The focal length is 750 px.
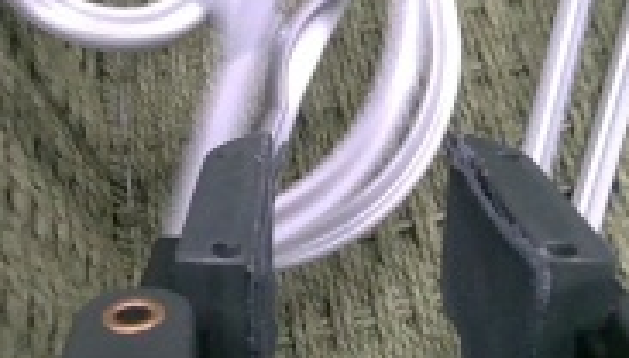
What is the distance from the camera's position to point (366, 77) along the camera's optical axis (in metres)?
0.250

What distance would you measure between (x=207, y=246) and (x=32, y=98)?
11.9 centimetres

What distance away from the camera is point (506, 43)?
0.822 feet

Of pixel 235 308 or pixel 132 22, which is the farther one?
pixel 132 22

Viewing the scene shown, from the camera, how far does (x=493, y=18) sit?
25.4 centimetres

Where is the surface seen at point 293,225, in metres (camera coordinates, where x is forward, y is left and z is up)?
(0.187, 0.005, -0.011)

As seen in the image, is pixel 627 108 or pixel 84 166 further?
pixel 627 108

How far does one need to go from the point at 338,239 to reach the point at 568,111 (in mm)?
95

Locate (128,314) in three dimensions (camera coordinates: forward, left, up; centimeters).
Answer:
(7.2, 1.8, -1.3)

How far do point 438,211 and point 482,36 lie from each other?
0.214 ft

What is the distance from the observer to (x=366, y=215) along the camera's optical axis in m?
0.195

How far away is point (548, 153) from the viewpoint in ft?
0.756

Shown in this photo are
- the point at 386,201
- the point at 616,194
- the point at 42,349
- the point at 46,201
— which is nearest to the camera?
the point at 42,349

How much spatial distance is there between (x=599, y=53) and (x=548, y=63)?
0.018 m

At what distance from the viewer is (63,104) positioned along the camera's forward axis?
8.03 inches

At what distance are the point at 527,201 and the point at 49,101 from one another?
144 millimetres

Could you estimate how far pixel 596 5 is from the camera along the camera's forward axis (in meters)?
0.253

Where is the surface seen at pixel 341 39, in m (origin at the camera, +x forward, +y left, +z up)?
(0.257, -0.009, 0.048)

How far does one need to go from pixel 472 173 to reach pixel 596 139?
14.9 cm

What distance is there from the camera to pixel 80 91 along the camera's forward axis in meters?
0.226

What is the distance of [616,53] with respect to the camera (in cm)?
24.3

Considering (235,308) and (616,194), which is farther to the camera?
(616,194)

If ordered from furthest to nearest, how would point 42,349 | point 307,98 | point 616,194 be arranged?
point 307,98 → point 616,194 → point 42,349
